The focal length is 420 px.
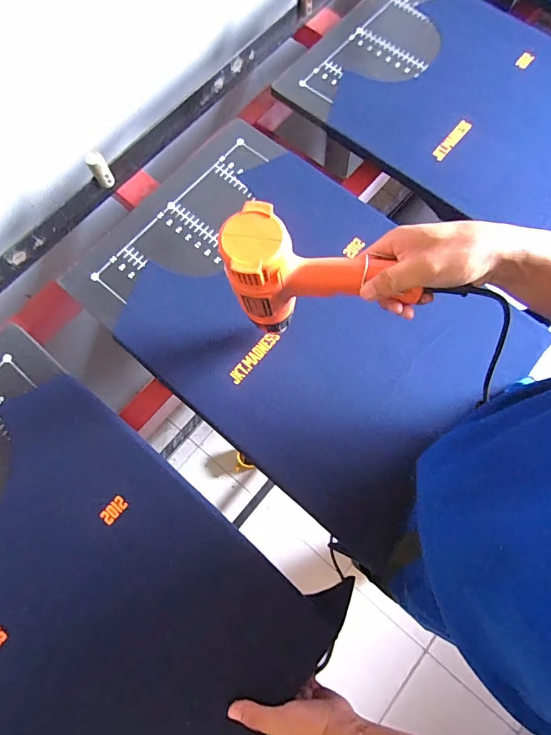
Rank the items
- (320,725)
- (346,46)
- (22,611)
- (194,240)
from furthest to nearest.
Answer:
(346,46)
(194,240)
(22,611)
(320,725)

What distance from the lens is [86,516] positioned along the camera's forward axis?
1.737 ft

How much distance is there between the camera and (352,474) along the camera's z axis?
1.758 ft

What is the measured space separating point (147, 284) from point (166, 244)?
0.071m

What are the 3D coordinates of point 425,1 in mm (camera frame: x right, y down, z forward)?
(277, -674, 756)

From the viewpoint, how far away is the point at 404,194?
0.682 m

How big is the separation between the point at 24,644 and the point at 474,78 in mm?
1055

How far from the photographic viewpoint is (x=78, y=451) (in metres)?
0.555

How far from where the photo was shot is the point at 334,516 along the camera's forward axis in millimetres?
522

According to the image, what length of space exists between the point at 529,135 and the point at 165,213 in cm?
60.5

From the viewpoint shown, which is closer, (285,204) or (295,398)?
(295,398)

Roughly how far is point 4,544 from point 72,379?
0.216m

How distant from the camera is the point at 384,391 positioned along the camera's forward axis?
56.5 cm

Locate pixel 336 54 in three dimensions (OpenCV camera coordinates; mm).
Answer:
(108, -554, 730)

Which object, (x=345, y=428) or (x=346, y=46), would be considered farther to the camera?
(x=346, y=46)

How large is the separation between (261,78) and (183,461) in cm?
111.6

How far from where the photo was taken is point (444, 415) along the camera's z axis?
1.801 ft

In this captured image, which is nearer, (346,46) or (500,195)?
(500,195)

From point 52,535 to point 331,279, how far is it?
456mm

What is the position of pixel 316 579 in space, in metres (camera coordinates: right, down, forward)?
(0.119, 0.617, 1.227)

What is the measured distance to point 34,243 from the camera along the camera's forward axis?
2.058 feet

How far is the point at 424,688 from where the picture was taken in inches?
45.16

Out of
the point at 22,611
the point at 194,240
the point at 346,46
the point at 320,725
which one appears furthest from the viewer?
the point at 346,46
